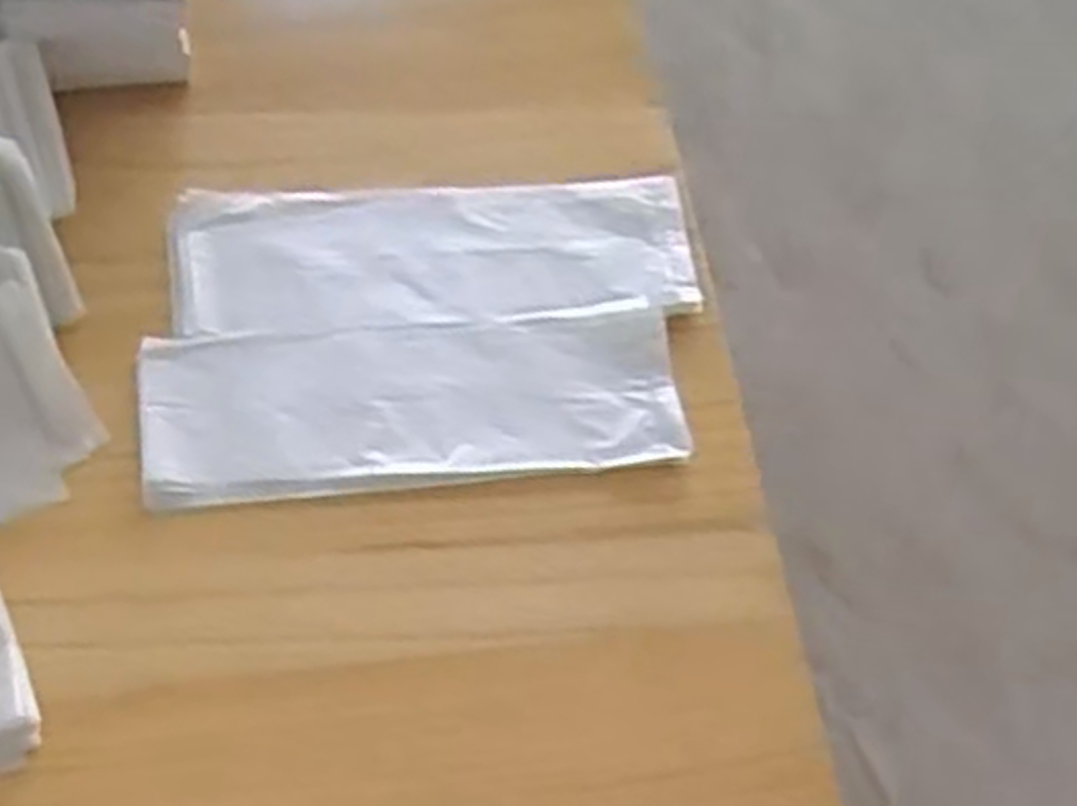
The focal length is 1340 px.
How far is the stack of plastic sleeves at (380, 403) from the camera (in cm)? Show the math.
Opposite edges: (139, 427), (676, 385)
True size ≈ 25.4 cm
Apparent size = √((676 - 139)² + (427 - 385)²) = 539 px
Depth = focal length × true size / apparent size = 1340 × 25.4 / 539 = 63.1 cm
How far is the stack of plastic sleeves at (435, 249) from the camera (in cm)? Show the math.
Opposite edges: (172, 265), (692, 249)
True size ≈ 26.1 cm
Apparent size = √((692 - 172)² + (265 - 249)²) = 520 px
Depth = focal length × true size / apparent size = 1340 × 26.1 / 520 = 67.3 cm
